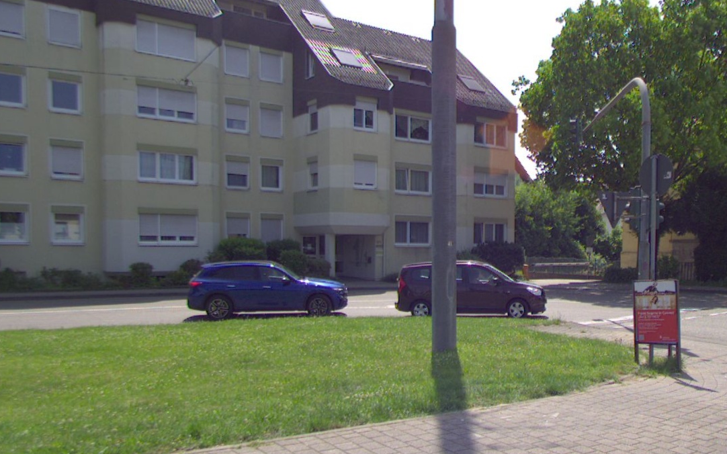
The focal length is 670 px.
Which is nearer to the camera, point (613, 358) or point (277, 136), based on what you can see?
point (613, 358)

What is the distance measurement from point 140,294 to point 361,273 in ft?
38.9

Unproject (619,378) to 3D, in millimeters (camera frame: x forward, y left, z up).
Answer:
(7285, -2947, -1681)

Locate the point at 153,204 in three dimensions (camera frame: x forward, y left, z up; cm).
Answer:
(3150, 913, 90)

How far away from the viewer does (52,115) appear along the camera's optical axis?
30862 millimetres

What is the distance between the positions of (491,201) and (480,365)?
29.3 meters

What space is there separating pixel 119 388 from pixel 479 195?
2998cm

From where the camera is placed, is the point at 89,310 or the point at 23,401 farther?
the point at 89,310

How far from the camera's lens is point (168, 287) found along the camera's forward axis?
97.9ft

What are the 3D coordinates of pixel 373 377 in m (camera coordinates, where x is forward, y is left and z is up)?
(7.96, -0.13, -1.73)

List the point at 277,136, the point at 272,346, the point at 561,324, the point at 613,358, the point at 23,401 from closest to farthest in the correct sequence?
the point at 23,401 → the point at 613,358 → the point at 272,346 → the point at 561,324 → the point at 277,136

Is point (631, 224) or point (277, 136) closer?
point (631, 224)

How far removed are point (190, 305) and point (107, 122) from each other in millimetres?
13861

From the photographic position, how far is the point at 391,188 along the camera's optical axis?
35252 millimetres

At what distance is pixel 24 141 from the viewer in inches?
1194

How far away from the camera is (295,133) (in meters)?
36.0

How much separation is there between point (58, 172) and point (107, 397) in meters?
26.0

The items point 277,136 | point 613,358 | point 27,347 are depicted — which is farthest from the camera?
point 277,136

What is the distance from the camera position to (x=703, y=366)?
8.98m

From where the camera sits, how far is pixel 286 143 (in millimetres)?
36057

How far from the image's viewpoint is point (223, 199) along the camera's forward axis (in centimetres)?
3434

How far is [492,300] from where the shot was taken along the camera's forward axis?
18577 mm

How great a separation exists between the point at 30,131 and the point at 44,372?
76.9ft
